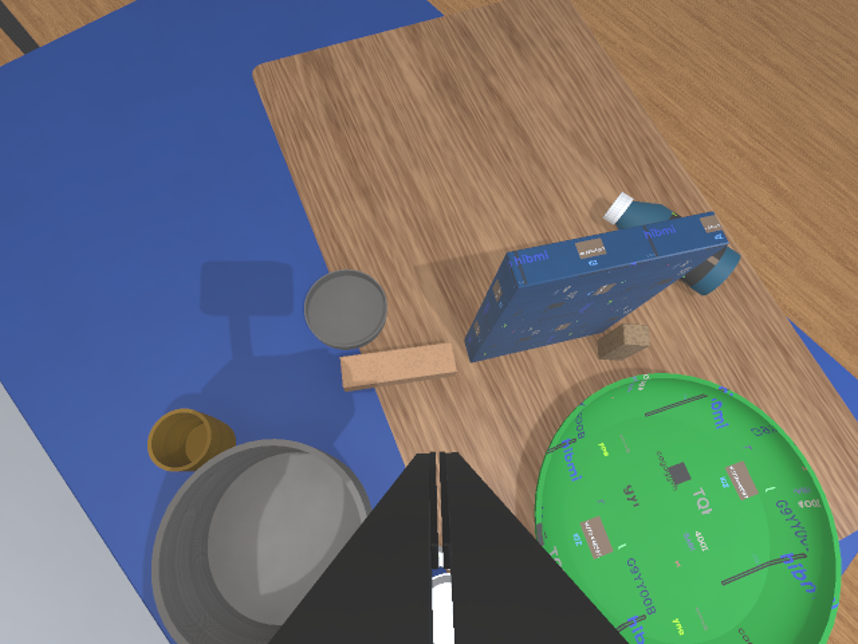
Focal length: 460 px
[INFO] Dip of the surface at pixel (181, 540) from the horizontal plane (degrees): 89°
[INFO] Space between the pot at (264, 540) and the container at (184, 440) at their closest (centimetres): 1.0 cm
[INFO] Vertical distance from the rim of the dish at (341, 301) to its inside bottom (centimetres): 1.1 cm
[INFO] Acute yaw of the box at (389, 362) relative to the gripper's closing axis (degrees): 7°
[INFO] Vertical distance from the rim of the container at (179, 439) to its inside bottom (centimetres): 5.2 cm
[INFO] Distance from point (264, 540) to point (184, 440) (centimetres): 10.5 cm
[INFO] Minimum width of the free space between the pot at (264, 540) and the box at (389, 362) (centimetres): 5.4 cm
